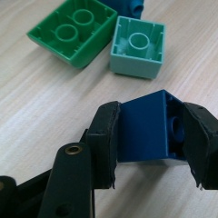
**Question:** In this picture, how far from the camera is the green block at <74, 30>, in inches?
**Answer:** Estimated at 4.9 inches.

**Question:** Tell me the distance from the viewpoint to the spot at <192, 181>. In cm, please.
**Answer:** 11.1 centimetres, roughly.

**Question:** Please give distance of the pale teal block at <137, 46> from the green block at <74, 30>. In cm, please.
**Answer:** Roughly 4.1 centimetres in a straight line.

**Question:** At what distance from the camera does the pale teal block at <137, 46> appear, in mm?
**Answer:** About 129 millimetres.

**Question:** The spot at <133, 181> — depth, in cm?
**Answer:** Roughly 11.2 centimetres.

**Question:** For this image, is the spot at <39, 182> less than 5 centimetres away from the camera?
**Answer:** no

